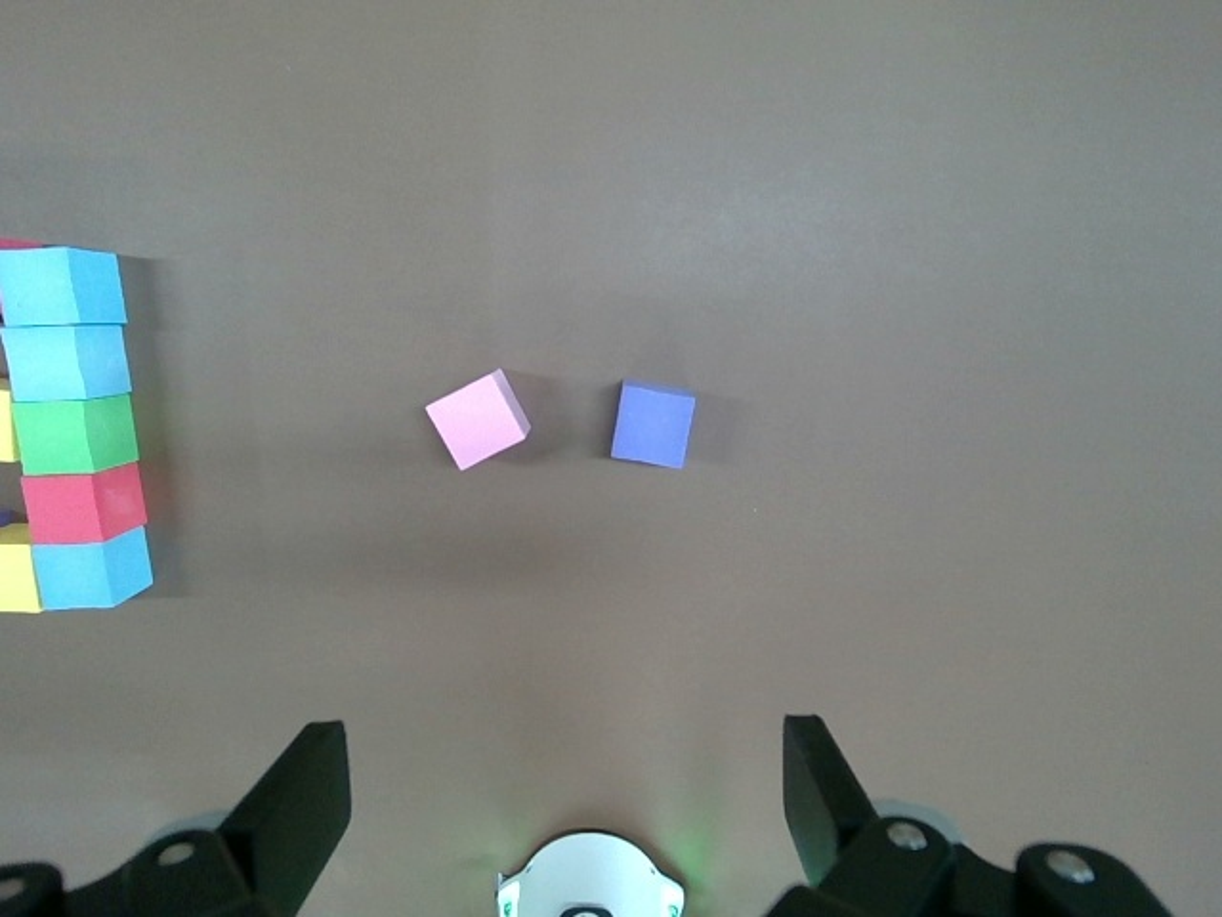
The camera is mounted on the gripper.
> In this picture, how far from the camera is the light blue foam cube at 655,411? Reply in plain English.
The distance from the camera to the light blue foam cube at 655,411 is 59.9 cm.
> In this picture, how far from the camera is the light blue block at 62,285? Reply in plain English.
The distance from the camera to the light blue block at 62,285 is 58.3 cm.
> In this picture, how far from the camera is the pink block at 482,421? Reply in plain English.
The distance from the camera to the pink block at 482,421 is 59.8 cm.
> In this picture, how far from the camera is the green block at 65,438? Reply in plain English.
The distance from the camera to the green block at 65,438 is 60.1 cm.
> Let's figure out how wide the pink block at 482,421 is. Reply in plain English.
The pink block at 482,421 measures 6.6 cm across.
> width check, the light blue foam cube at 655,411 vs 8.8 cm: is it wider
no
